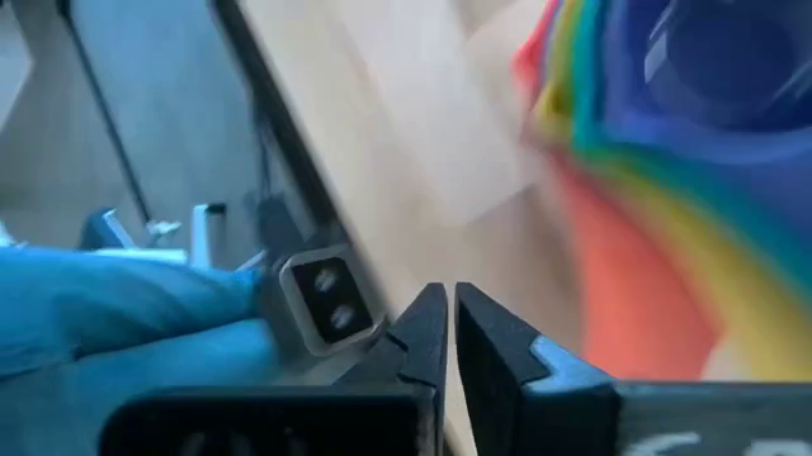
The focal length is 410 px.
Up/down to aim the gripper at the cups at column 660, row 141 (camera frame):
up
the cups at column 660, row 141 lateral displacement from the fingertips:
right 1.7 inches
